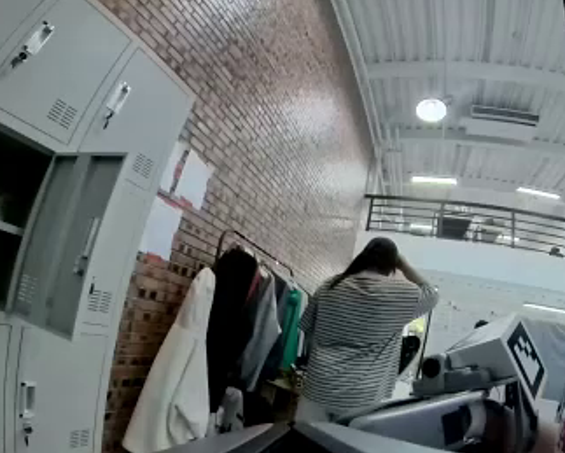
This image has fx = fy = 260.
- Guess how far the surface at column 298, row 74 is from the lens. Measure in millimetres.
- 2714 mm
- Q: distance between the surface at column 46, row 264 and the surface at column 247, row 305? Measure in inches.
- 36.9 in
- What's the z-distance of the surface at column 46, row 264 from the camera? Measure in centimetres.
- 48.4 cm
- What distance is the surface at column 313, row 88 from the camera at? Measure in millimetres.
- 3060 mm
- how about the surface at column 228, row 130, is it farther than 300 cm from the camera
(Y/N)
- N
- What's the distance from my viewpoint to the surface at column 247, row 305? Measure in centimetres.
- 128.1 cm
